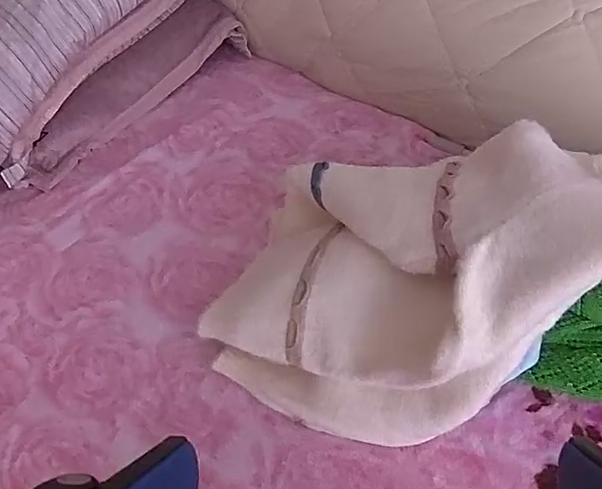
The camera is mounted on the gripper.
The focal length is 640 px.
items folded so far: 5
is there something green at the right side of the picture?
yes, there's a bit of something green and textured at the right edge.

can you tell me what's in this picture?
a crumpled cream cloth with brownish trim lies on a pink rose-patterned cover, with a pillow, a beige quilted surface and something green around it.

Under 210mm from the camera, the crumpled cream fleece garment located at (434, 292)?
no

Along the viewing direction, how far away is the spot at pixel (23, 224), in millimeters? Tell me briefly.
848mm or so.

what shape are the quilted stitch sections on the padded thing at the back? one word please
diamond

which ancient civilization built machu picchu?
the inca built machu picchu.

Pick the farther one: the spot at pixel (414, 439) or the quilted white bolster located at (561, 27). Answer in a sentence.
It would be the quilted white bolster located at (561, 27).

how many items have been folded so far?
5 items

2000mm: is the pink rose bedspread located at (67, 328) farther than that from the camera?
no

